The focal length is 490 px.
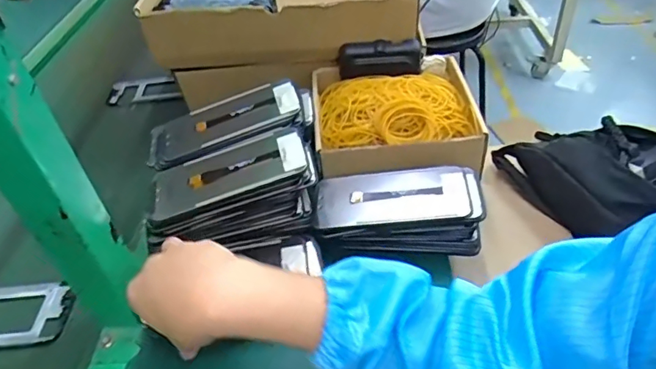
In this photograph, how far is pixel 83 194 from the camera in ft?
1.303

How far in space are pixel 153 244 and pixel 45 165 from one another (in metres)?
0.169

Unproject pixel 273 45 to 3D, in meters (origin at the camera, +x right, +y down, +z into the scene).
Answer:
(-0.073, -0.185, 0.655)

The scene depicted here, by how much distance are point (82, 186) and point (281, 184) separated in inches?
6.84

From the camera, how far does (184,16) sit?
623 mm

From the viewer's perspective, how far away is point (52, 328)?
500 mm

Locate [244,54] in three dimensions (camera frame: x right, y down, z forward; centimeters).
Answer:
(-11.5, -17.8, 66.9)

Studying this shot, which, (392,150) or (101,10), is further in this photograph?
(101,10)

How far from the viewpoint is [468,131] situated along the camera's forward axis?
578 mm

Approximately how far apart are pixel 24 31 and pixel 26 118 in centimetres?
128.3

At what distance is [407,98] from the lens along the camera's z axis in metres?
0.567

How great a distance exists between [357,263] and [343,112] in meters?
0.246

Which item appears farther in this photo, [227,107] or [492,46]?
[492,46]

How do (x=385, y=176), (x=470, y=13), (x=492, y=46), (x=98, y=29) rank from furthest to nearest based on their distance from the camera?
(x=492, y=46) > (x=470, y=13) > (x=98, y=29) > (x=385, y=176)

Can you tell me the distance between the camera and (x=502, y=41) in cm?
230.9

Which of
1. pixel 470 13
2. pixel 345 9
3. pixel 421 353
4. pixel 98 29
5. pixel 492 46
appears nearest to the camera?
pixel 421 353

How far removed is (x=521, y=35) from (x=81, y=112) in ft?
6.439

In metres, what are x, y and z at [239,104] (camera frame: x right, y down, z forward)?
(-0.102, -0.092, 0.564)

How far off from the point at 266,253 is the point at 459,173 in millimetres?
215

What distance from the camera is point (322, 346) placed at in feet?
1.122

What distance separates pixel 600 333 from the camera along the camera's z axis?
0.906 ft

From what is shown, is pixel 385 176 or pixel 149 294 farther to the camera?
pixel 385 176

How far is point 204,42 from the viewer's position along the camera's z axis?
2.138 ft
